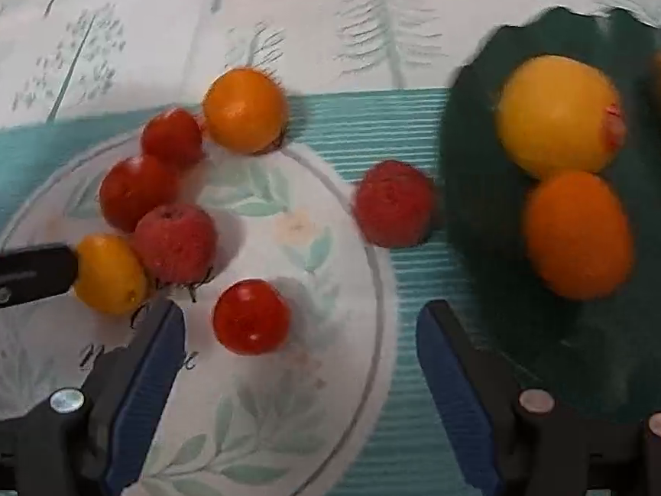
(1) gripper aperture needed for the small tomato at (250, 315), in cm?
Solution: 2.9 cm
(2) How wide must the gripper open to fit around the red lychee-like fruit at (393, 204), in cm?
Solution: 3.2 cm
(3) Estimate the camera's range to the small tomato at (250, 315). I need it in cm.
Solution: 15.5 cm
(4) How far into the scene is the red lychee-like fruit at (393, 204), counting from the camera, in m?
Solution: 0.170 m
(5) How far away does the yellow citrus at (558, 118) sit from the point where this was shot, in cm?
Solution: 15.6 cm
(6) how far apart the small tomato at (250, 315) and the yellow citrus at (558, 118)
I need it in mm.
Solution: 135 mm
